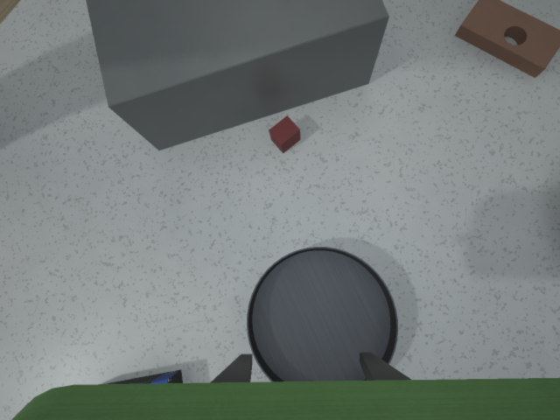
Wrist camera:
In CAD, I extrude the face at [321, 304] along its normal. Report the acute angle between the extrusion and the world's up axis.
0 deg
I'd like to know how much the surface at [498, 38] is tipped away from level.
1 deg
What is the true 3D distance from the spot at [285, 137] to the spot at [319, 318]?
15.1 centimetres
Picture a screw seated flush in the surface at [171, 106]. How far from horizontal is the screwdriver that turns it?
0 deg
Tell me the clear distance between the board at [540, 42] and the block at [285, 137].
17.4 centimetres
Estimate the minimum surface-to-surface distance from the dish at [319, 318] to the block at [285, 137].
8.9 centimetres
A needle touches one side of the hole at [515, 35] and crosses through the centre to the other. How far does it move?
1.9 centimetres
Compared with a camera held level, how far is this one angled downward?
78 deg
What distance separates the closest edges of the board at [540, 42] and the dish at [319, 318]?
22.5 centimetres
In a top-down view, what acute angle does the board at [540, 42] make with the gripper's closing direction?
37 deg
